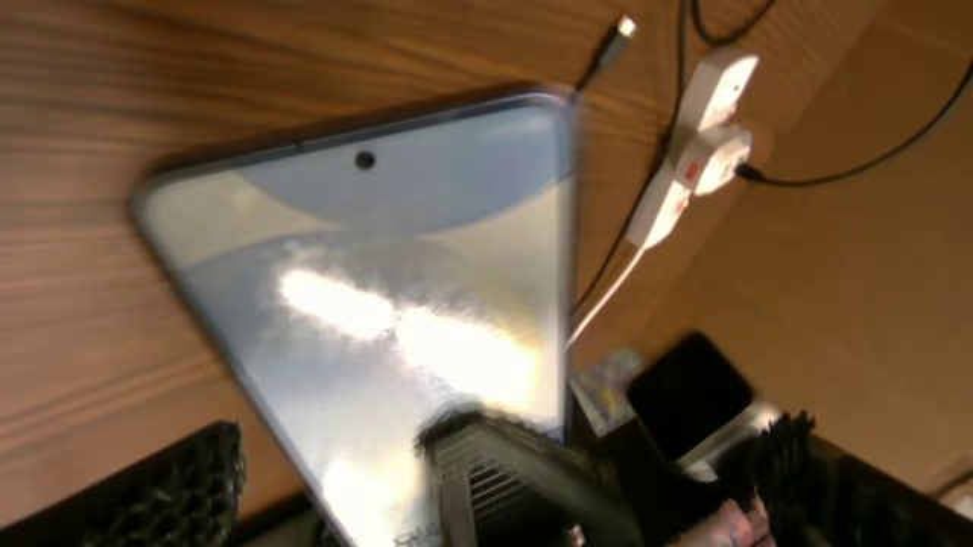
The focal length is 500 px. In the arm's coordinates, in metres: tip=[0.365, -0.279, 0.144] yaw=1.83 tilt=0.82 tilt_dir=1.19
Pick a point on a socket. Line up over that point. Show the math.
Socket: pixel (701, 140)
Where the gripper would land: (191, 98)
Gap right in the picture ≈ 0.337 m
Gap up in the picture ≈ -0.158 m
Picture right, in the arm's axes = (cos(yaw), sin(yaw)) = (cos(1.83), sin(1.83)) = (-0.256, 0.967)
Picture up, in the arm's axes = (-sin(yaw), cos(yaw)) = (-0.967, -0.256)
Move = gap right · picture right + gap up · picture up = 0.337 · (-0.256, 0.967) + (-0.158) · (-0.967, -0.256) = (0.067, 0.366) m
Goal = tip + move = (0.365, -0.279) + (0.067, 0.366) = (0.432, 0.087) m
Length of the move = √(0.067² + 0.366²) = 0.372 m
Already lined up (within 0.02 m)? 0.372 ≥ 0.02, so no
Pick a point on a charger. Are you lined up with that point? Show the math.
Charger: pixel (622, 31)
Where the gripper would land: (191, 98)
Gap right in the picture ≈ 0.231 m
Gap up in the picture ≈ -0.046 m (measured parallel to the ground, though from here the point appears above the landing spot)
Picture right, in the arm's axes = (cos(yaw), sin(yaw)) = (cos(1.83), sin(1.83)) = (-0.256, 0.967)
Picture up, in the arm's axes = (-sin(yaw), cos(yaw)) = (-0.967, -0.256)
Move = gap right · picture right + gap up · picture up = 0.231 · (-0.256, 0.967) + (-0.046) · (-0.967, -0.256) = (-0.015, 0.235) m
Goal = tip + move = (0.365, -0.279) + (-0.015, 0.235) = (0.350, -0.044) m
Length of the move = √((-0.015)² + 0.235²) = 0.235 m
Lined up (within 0.02 m)? 0.235 ≥ 0.02, so no
